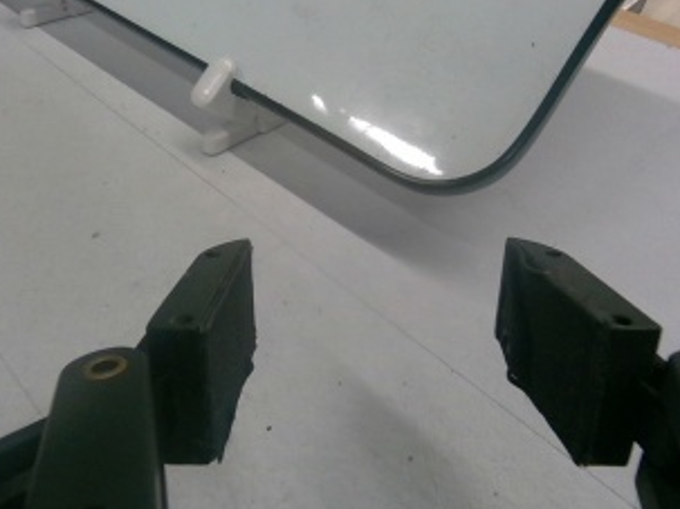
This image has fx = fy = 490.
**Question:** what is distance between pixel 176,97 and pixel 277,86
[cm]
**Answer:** 7.8

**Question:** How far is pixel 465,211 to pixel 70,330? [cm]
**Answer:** 14.9

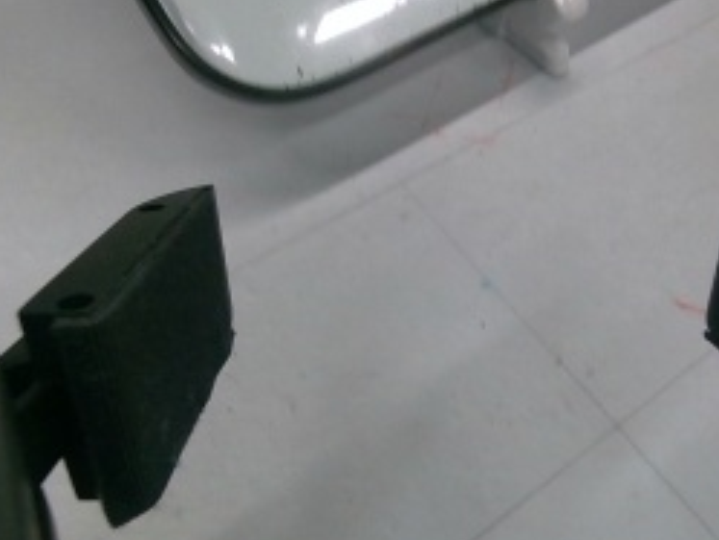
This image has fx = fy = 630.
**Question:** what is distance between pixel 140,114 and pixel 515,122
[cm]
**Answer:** 12.2

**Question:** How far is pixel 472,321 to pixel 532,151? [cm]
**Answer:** 6.5

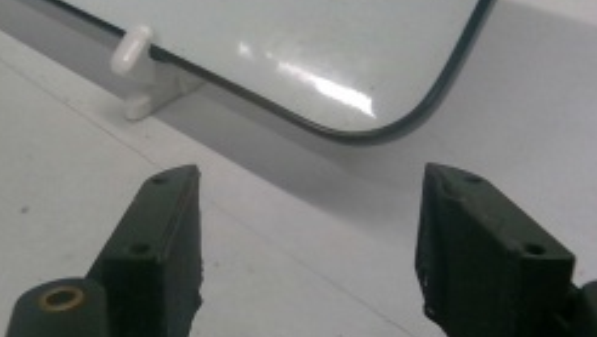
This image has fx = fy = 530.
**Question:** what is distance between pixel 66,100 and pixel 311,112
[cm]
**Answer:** 12.2

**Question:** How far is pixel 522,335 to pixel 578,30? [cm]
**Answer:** 26.8

